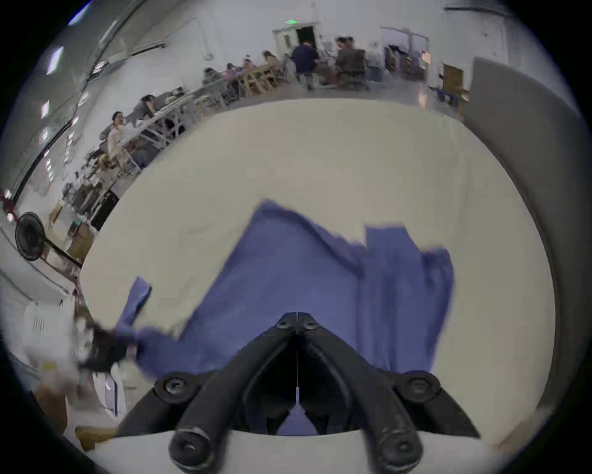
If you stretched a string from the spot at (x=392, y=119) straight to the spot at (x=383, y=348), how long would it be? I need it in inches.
About 33.1 inches
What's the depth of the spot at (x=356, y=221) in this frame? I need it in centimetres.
About 32.6 centimetres
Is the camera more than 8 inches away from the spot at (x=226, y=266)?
Yes
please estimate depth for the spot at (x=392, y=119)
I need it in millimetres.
About 588 millimetres
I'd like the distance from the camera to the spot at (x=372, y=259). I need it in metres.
About 0.279 metres
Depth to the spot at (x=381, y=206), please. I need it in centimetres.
About 33.5 centimetres
